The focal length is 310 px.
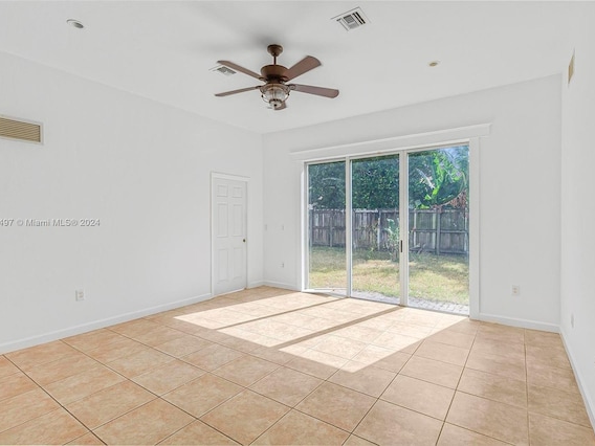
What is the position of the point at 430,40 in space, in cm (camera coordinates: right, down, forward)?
(120, -166, 280)

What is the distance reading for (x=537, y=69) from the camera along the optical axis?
10.9 ft

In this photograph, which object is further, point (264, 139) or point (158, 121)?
point (264, 139)

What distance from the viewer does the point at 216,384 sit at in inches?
98.2

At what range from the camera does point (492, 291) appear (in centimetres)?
386

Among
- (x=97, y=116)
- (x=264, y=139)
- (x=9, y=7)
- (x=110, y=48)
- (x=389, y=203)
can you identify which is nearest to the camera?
(x=9, y=7)

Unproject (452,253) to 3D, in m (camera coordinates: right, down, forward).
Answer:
(2.11, 0.42, 4.22)

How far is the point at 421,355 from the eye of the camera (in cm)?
297

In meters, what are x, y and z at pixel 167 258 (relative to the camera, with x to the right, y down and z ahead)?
(-1.88, 0.51, 4.49)

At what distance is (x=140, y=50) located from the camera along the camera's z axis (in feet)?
9.87

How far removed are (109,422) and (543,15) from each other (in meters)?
4.37

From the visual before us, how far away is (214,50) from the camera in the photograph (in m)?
3.00

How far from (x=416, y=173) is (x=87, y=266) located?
4451mm

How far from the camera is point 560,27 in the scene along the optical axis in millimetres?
2605

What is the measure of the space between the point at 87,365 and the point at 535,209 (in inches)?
195

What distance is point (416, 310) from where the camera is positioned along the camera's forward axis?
4.37 metres

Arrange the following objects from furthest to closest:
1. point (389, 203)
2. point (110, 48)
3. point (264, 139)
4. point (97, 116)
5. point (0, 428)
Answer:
1. point (264, 139)
2. point (389, 203)
3. point (97, 116)
4. point (110, 48)
5. point (0, 428)

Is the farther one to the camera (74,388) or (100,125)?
(100,125)

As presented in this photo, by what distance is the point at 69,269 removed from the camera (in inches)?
138

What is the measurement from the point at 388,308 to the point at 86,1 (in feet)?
15.1

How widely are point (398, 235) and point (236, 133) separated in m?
3.27

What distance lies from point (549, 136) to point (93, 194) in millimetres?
5324

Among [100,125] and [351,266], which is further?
[351,266]
